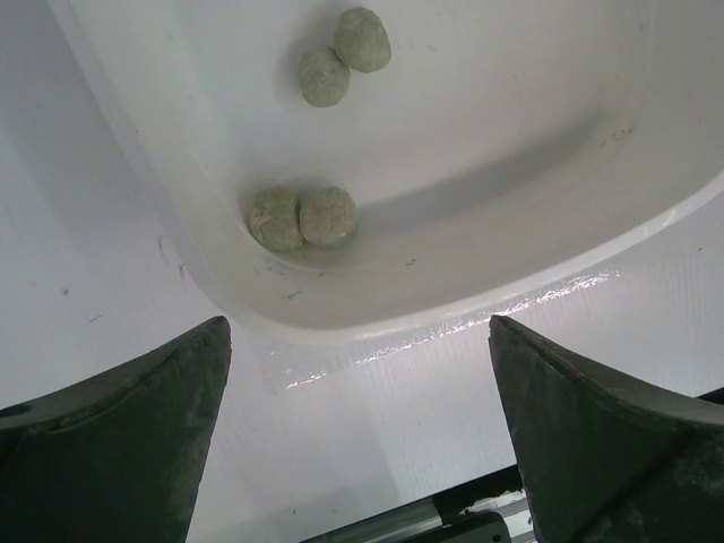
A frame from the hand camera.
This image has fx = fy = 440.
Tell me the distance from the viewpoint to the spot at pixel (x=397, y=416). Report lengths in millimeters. 292
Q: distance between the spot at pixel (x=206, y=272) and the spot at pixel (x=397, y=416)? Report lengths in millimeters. 172
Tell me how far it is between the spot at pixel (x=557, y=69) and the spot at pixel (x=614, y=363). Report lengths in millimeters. 199
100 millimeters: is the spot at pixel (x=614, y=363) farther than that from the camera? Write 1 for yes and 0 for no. 1
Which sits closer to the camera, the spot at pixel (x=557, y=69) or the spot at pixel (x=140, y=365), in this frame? spot at pixel (x=140, y=365)
